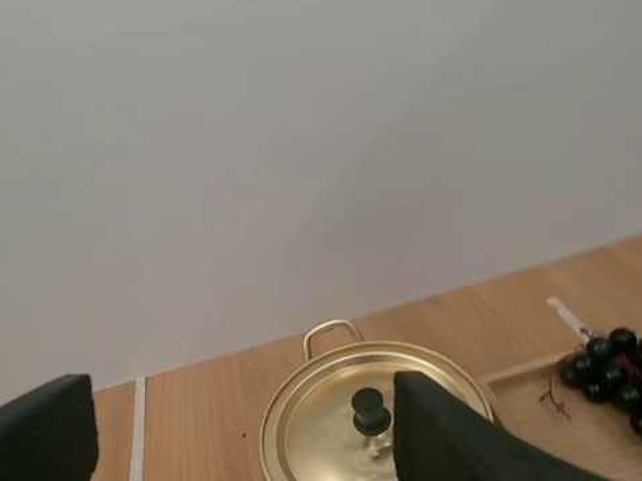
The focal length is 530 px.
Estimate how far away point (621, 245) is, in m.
0.594
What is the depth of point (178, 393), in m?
0.554
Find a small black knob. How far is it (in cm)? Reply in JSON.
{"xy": [370, 408], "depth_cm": 36.4}
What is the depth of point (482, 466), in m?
0.072
